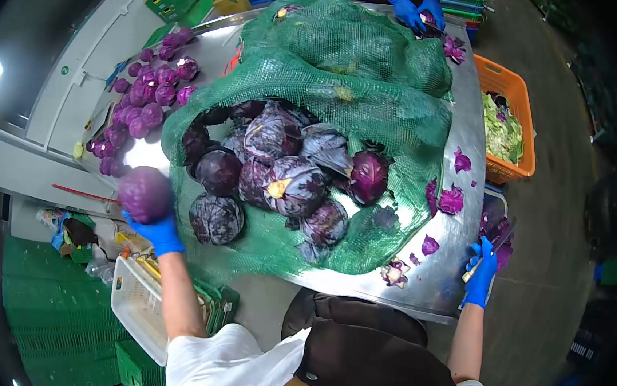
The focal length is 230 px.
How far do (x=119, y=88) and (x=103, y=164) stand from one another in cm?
84.3

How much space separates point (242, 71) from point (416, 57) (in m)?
0.474

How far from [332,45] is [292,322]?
0.668 meters

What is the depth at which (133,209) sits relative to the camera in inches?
13.40

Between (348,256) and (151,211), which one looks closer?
(151,211)

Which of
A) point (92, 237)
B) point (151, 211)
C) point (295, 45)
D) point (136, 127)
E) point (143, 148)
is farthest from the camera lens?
point (92, 237)

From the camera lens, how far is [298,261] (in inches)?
20.70

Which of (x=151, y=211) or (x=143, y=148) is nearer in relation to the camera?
(x=151, y=211)

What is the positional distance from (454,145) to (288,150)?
0.471 meters

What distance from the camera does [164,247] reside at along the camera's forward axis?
1.333 ft

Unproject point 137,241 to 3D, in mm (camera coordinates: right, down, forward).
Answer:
(-1532, 436, 1551)

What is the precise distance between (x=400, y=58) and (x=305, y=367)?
0.693m

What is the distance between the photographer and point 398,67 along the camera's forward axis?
1.614 ft

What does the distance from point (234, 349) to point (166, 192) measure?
352 mm

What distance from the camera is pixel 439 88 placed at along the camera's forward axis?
0.531 meters

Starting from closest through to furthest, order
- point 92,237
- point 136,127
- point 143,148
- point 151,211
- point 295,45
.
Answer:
point 151,211 → point 295,45 → point 136,127 → point 143,148 → point 92,237

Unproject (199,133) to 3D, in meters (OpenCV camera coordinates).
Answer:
(-0.275, -0.152, 0.511)

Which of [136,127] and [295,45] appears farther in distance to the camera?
[136,127]

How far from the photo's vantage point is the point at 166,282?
1.147 ft

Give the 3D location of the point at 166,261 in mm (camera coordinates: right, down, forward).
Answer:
(-286, 139, 374)

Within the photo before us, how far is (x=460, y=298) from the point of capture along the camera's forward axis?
44.8cm

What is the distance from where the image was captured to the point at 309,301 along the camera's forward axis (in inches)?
17.81

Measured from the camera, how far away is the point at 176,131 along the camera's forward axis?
0.465m
